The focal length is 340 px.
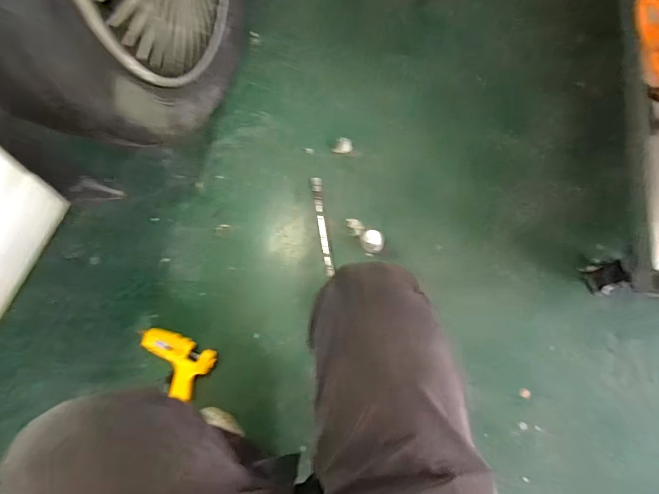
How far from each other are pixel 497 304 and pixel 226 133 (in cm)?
72.7

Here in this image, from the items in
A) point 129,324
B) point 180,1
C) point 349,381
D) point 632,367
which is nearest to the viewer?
point 349,381

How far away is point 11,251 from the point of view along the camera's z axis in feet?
1.498

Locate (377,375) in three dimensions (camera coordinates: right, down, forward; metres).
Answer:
(0.061, 0.164, 0.439)

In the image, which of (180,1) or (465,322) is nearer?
(180,1)

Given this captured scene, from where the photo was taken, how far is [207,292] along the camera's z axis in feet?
2.616

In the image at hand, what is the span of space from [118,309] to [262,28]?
2.553 feet

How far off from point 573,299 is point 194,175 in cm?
87.8

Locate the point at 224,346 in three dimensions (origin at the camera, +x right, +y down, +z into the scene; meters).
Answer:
(-0.238, 0.226, 0.783)

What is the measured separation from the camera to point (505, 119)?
74.8 cm

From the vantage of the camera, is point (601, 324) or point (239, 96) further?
point (239, 96)

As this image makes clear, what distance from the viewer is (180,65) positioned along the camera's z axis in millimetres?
642

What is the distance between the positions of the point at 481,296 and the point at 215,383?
610 mm

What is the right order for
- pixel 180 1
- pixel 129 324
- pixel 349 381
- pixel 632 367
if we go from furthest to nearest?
pixel 129 324 > pixel 632 367 > pixel 180 1 > pixel 349 381

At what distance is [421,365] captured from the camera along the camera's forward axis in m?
0.427

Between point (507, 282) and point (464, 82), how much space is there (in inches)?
18.12

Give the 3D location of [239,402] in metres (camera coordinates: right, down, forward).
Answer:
(-0.198, 0.342, 0.758)

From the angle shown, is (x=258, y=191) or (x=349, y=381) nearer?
(x=349, y=381)

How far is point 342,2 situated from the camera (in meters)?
0.877

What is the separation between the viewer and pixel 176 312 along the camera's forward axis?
78.6 cm

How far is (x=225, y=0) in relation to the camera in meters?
0.751

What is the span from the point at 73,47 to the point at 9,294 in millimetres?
357

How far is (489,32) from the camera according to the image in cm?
78.9
